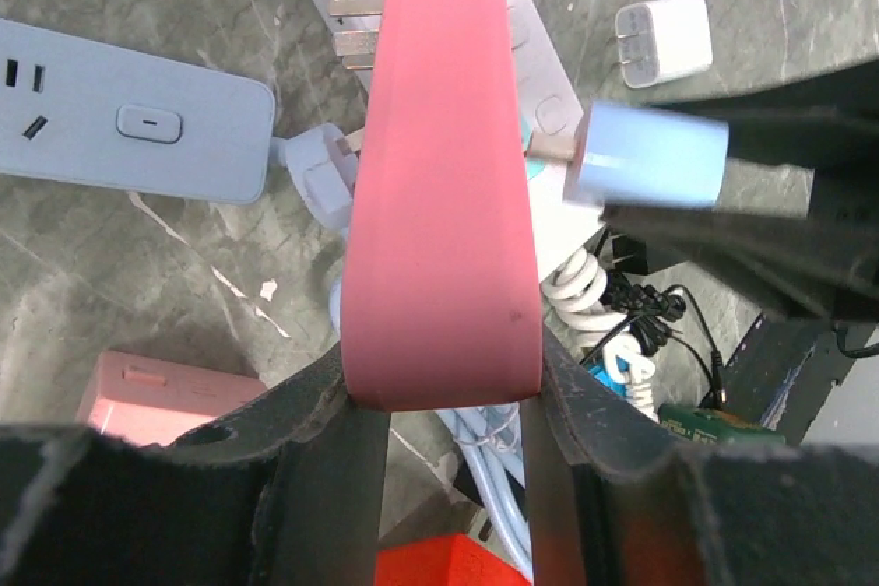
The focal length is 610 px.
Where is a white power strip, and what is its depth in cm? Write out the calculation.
Position in the image: (32, 102)
Edges: (66, 181), (87, 41)
Size in the image = √((87 − 66)² + (181 − 41)²) = 142 px
True size ≈ 4.3 cm
Distance from the camera = focal length × true size / size in the image = 610 × 4.3 / 142 = 18.5 cm
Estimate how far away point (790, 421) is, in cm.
44.5
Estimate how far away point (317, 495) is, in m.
0.079
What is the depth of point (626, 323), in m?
0.301
